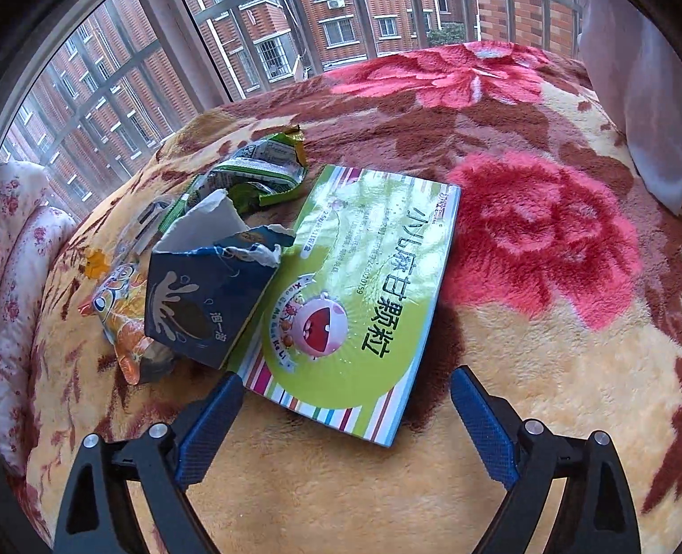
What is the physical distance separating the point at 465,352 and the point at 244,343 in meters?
0.113

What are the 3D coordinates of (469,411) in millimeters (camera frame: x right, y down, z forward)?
(49, 50, 86)

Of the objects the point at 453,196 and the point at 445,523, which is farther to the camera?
the point at 453,196

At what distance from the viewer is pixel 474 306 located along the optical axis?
0.140 metres

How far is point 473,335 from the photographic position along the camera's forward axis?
0.132 metres

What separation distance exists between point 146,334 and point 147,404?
0.087 meters

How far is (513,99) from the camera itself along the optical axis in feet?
0.783

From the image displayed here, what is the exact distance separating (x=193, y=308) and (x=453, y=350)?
0.128 meters

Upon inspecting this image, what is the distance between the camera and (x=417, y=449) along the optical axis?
0.111m

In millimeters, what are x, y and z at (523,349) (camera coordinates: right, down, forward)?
(99, 38, 121)

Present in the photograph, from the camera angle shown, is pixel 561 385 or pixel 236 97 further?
pixel 236 97

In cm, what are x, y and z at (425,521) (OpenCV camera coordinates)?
(3.9, 11.3, 8.5)

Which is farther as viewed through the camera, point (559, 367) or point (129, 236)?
point (129, 236)

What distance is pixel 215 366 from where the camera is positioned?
0.128 m

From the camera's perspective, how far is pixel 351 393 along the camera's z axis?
0.107 metres

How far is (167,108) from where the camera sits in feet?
1.388

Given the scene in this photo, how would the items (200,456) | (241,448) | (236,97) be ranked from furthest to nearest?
1. (236,97)
2. (241,448)
3. (200,456)

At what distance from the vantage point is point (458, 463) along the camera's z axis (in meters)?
0.100

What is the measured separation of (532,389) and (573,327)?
4.9 cm

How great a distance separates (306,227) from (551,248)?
160 millimetres

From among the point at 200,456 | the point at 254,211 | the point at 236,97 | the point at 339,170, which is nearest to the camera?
the point at 200,456

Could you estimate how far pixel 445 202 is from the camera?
13.8 centimetres

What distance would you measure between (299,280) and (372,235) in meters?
0.043
